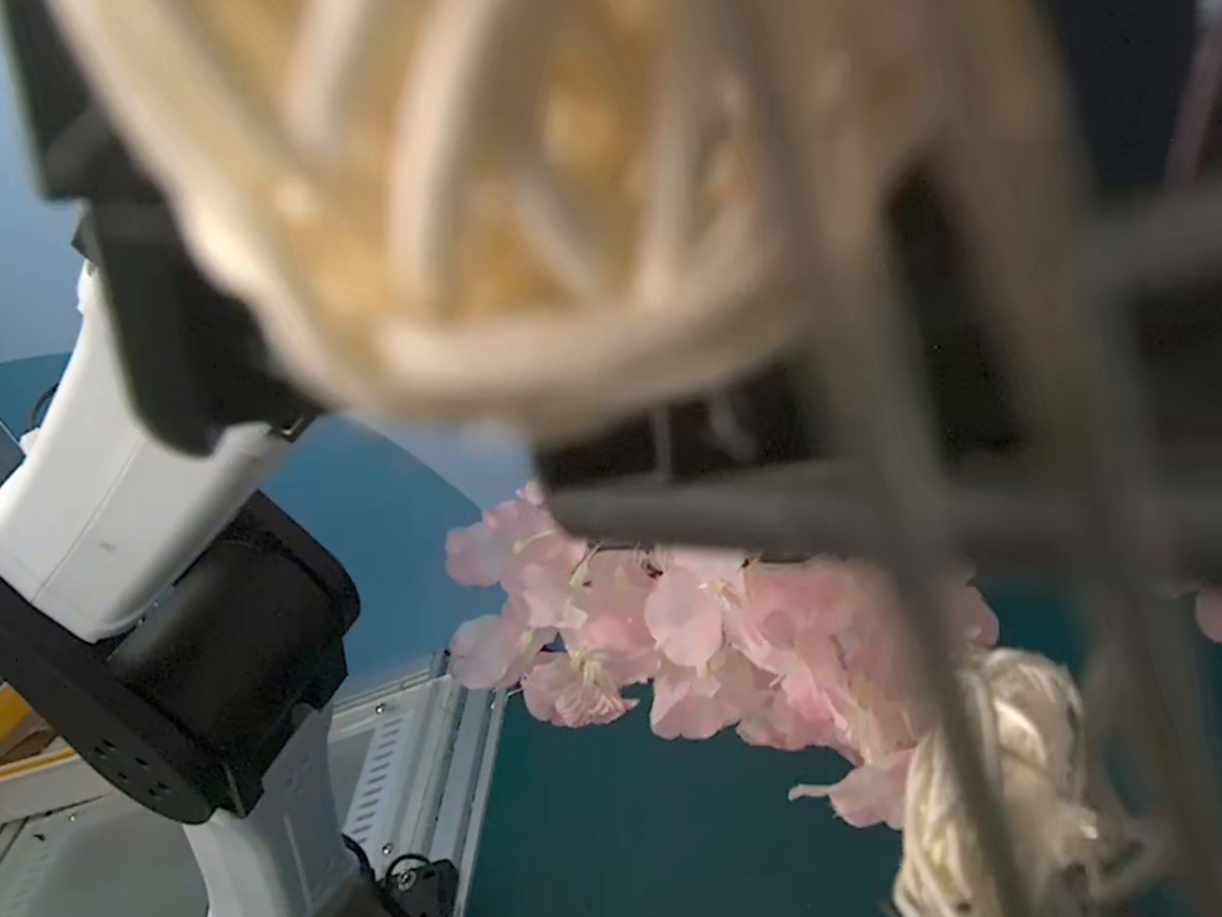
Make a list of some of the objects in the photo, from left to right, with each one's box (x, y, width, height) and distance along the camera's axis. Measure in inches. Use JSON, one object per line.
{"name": "pink artificial flower", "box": [449, 598, 102, 94], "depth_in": 13.7}
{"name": "pink artificial flower", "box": [524, 652, 110, 74], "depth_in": 13.3}
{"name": "pink artificial flower", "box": [561, 551, 99, 135], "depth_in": 12.8}
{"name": "pink artificial flower", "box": [651, 650, 121, 90], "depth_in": 11.0}

